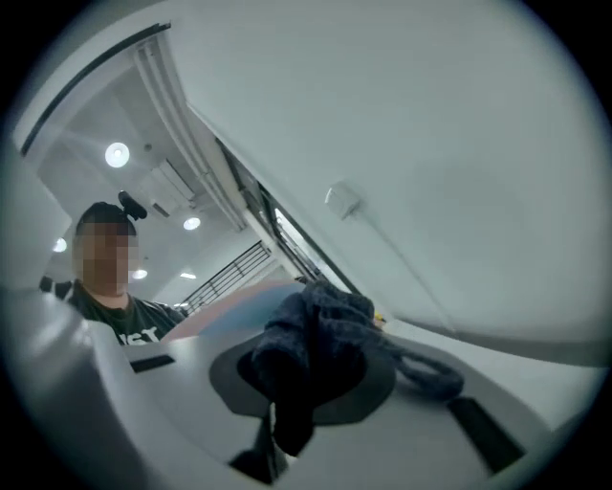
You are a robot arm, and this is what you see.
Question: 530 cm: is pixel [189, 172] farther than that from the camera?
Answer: No

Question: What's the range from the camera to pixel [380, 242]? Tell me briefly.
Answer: Roughly 41.0 cm.

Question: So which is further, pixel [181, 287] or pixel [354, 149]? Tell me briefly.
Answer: Pixel [181, 287] is more distant.

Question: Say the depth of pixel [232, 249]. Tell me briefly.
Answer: It's roughly 503.5 cm from the lens.

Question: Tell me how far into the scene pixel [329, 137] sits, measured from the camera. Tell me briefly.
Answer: Close to 30.6 cm.

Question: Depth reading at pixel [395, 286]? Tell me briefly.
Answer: Somewhere near 46.4 cm.

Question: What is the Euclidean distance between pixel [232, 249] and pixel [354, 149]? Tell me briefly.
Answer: Just about 557.1 cm.

